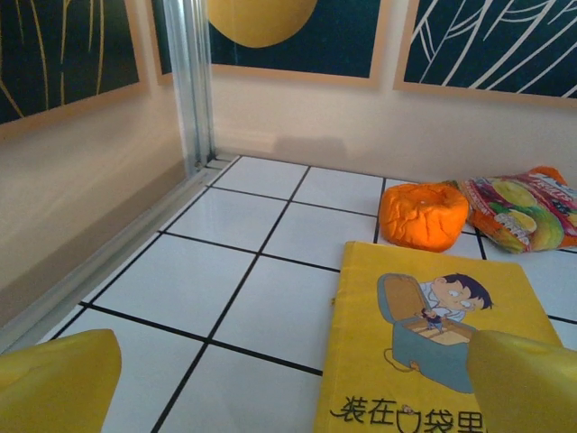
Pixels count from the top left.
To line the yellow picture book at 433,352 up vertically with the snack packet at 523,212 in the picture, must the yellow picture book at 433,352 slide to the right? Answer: yes
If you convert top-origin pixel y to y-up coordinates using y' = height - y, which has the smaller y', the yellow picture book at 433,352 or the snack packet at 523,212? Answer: the yellow picture book
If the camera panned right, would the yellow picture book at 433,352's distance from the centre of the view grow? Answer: no
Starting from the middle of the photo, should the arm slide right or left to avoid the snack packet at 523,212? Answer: left
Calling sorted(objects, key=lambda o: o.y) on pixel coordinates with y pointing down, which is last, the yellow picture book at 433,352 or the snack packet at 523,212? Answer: the yellow picture book
